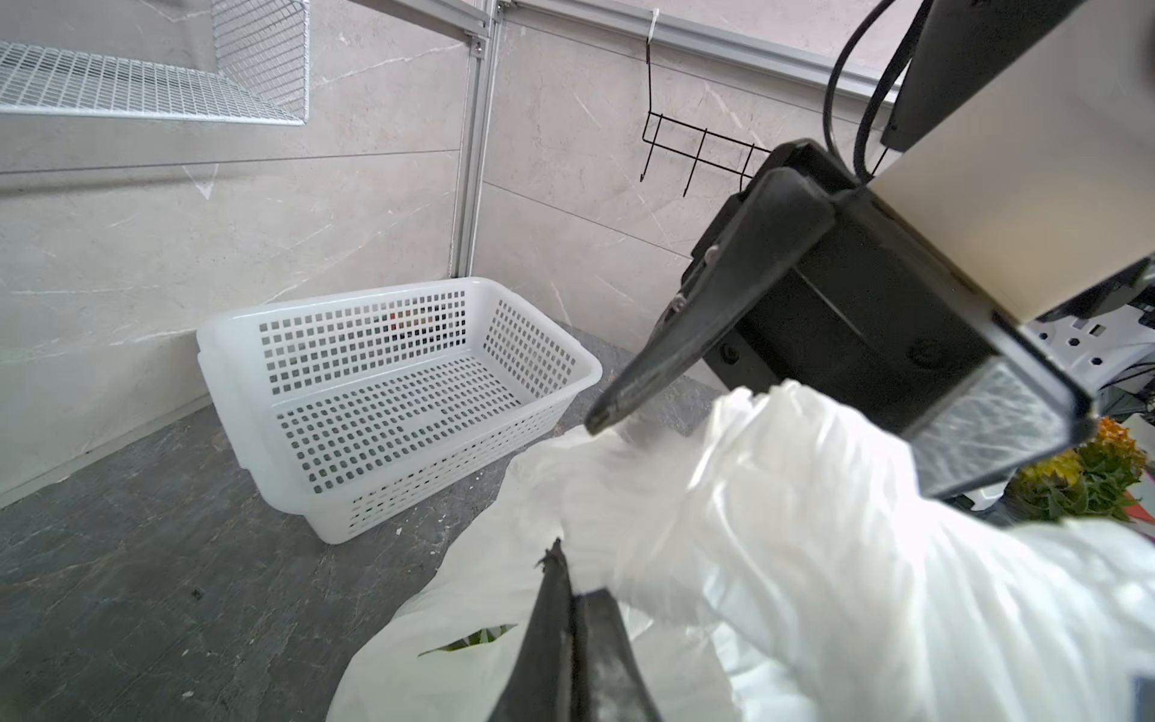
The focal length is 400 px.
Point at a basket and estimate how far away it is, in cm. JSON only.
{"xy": [375, 392], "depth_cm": 50.8}
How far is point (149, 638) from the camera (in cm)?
27.5
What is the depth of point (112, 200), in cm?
33.4
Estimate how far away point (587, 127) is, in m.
0.695
